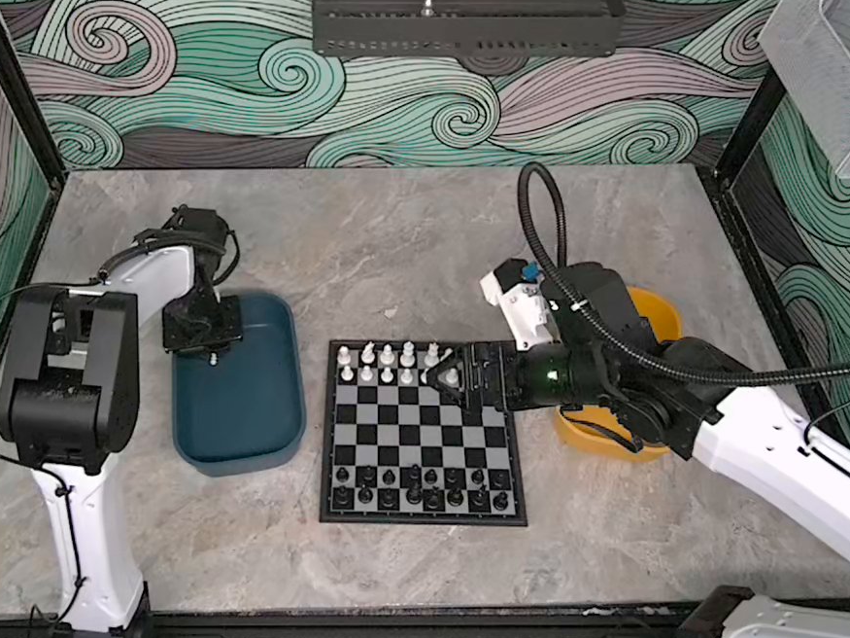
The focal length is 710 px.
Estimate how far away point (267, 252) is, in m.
1.145
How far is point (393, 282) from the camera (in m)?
1.101
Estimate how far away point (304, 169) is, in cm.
127.3
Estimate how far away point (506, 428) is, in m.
0.915
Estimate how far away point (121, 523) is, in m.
0.636
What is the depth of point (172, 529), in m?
0.850
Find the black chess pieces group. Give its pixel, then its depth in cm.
(423, 486), 86.1 cm
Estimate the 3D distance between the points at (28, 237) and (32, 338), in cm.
71.8
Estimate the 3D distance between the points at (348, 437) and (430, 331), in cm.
21.4
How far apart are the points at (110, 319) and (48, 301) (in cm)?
5.3
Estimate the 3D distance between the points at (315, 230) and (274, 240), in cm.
7.1
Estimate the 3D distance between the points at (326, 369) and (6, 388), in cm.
49.1
